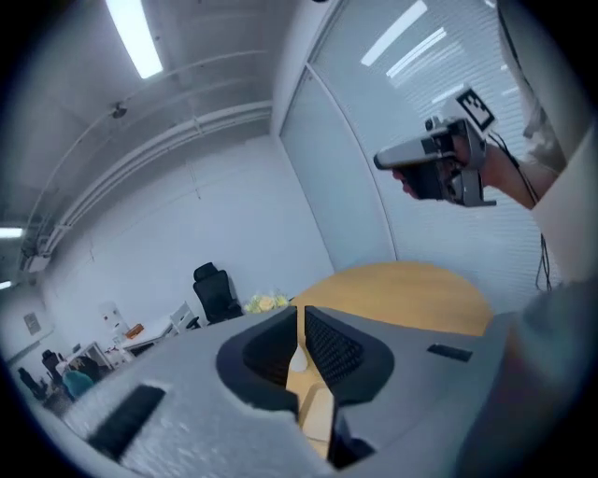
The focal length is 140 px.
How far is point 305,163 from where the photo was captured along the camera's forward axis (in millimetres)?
1565

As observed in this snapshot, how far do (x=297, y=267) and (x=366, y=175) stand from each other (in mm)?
1656

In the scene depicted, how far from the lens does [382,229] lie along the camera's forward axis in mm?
987

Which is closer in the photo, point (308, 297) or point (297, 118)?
point (308, 297)

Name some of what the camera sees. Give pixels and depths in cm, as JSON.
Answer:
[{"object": "tabletop", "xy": [420, 289], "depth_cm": 49.5}]

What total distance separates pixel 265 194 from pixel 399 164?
6.733ft

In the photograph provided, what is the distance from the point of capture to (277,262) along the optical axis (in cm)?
210.8

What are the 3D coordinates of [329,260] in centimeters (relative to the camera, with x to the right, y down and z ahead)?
(48.6, 36.3, 226.1)

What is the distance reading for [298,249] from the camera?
7.155 ft

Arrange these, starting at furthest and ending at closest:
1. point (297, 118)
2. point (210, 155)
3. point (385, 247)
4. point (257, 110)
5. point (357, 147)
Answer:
point (210, 155), point (257, 110), point (297, 118), point (385, 247), point (357, 147)

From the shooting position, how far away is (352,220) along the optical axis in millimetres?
1271

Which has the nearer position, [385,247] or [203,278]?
[385,247]

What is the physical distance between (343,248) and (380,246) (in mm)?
581

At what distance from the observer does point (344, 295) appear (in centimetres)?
74.7

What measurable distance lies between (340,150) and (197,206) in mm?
1954

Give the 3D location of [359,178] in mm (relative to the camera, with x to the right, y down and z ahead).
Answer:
(456, -454, 986)

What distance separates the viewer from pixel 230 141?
72.30 inches

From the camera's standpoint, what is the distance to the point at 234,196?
1.905 meters
